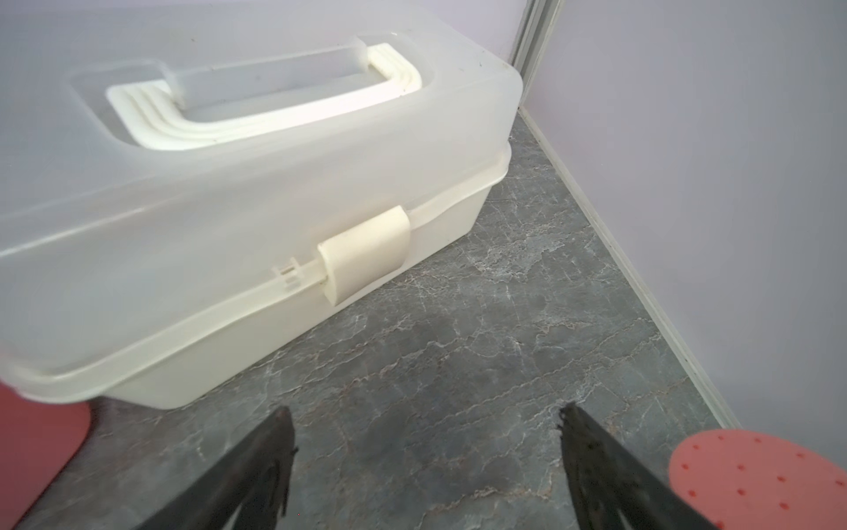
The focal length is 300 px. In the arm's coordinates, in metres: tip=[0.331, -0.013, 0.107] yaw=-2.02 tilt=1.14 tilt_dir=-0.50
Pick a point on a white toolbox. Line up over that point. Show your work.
White toolbox: pixel (229, 206)
Spot straight below the gripper: (401, 467)
Error right in the picture ≈ -0.074 m
Error up in the picture ≈ 0.059 m
Picture right, in the arm's axes = (cos(yaw), sin(yaw)) = (cos(-2.02), sin(-2.02)) = (-0.434, -0.901)
Picture up, in the arm's axes = (-sin(yaw), cos(yaw)) = (0.901, -0.434)
Move = error right × picture right + error up × picture up = -0.074 × (-0.434, -0.901) + 0.059 × (0.901, -0.434) = (0.085, 0.041) m
Target = tip + move = (0.331, -0.013) + (0.085, 0.041) = (0.416, 0.028) m
Distance to move = √(0.085² + 0.041²) = 0.094 m
Lined up to begin with (within 0.02 m)? 0.094 ≥ 0.02, so no
